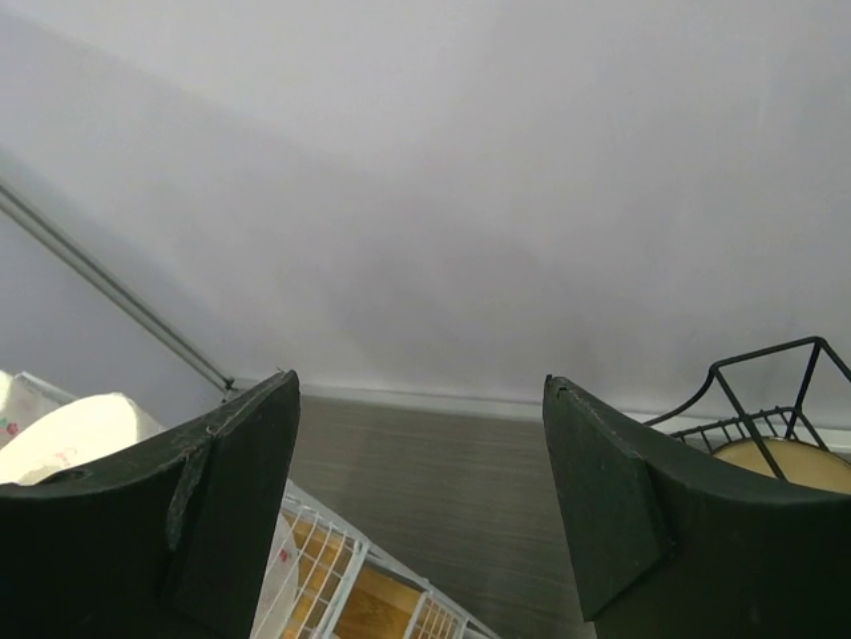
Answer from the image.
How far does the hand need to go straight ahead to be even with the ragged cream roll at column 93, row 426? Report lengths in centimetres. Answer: 2.4cm
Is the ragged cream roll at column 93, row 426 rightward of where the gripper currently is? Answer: no
